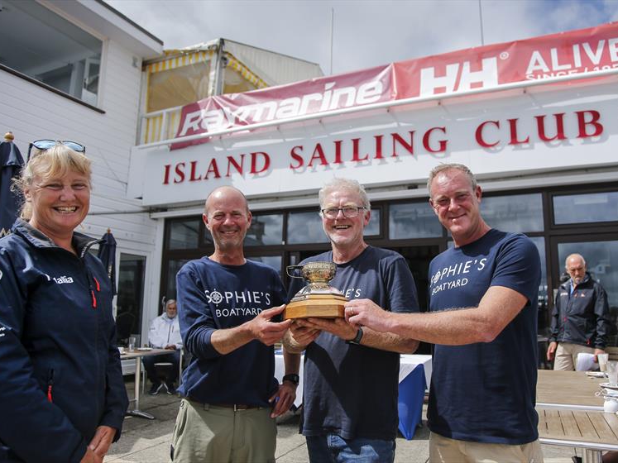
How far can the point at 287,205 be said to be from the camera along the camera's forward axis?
26.5 ft

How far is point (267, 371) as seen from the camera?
2173 millimetres

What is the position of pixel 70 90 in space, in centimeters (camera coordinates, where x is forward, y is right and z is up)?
(854, -449, 266)

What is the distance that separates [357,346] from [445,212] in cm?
72

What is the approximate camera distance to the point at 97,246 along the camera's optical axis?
24.6 feet

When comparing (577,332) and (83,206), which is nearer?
(83,206)

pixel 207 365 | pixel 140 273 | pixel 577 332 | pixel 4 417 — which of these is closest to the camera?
pixel 4 417

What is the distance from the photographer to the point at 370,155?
283 inches

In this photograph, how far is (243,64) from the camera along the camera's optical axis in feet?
33.5

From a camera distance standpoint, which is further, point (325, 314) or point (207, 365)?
point (207, 365)

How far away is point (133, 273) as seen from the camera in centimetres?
913

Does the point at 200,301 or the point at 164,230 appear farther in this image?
the point at 164,230

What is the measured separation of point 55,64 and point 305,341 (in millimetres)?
8883

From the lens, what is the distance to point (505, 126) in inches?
252

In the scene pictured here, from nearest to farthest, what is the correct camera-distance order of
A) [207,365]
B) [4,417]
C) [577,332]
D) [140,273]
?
[4,417], [207,365], [577,332], [140,273]

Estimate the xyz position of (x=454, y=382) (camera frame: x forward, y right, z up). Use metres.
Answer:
(1.91, 0.61, -0.63)

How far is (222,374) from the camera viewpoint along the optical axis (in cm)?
205

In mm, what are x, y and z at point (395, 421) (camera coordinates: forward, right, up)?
(1894, 357, -789)

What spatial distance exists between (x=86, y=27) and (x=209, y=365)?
351 inches

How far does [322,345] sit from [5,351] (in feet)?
3.91

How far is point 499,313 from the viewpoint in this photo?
1716 millimetres

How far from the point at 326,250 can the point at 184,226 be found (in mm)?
3258

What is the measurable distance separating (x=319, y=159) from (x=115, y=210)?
13.8ft
